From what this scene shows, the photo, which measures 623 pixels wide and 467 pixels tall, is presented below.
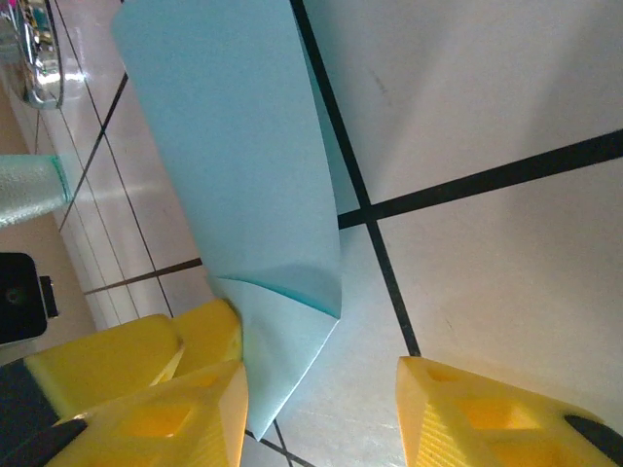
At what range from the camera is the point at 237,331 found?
0.163 m

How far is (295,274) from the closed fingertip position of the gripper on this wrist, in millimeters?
40

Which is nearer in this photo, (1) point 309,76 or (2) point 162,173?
(1) point 309,76

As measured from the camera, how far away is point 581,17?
55 mm

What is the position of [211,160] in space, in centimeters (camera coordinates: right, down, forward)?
(-3.6, -2.8, 13.9)

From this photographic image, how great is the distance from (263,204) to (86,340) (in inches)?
2.65

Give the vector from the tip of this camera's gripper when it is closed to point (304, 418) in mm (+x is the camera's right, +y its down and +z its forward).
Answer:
(-5, 41, 66)

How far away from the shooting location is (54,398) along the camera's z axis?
104mm

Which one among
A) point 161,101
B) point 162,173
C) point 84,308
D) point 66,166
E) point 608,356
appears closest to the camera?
point 608,356

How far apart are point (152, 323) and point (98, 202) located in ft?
0.796

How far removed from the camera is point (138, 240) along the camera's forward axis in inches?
10.42

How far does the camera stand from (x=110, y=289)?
1.310 ft

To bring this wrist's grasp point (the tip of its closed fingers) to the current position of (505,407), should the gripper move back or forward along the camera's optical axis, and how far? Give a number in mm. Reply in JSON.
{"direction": "back", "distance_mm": 24}

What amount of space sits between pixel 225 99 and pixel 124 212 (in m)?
0.185

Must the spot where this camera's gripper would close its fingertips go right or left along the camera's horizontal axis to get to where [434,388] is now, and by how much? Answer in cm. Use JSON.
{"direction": "right", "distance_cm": 2.1}

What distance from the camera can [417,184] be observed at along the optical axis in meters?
0.084

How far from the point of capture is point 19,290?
17.7 cm

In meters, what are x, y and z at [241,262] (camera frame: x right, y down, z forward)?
(-0.027, 0.009, 0.148)

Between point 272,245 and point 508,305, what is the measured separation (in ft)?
0.248

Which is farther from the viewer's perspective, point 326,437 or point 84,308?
point 84,308

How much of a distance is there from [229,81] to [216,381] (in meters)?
0.087

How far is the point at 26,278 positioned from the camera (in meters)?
0.182

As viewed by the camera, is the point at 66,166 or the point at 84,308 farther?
the point at 84,308

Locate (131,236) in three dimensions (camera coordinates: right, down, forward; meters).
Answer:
(-0.129, -0.001, 0.275)

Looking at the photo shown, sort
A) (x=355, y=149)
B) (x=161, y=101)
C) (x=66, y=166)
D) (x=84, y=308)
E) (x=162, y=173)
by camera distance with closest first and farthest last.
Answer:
(x=355, y=149) < (x=161, y=101) < (x=162, y=173) < (x=66, y=166) < (x=84, y=308)

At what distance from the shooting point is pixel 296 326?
5.24 inches
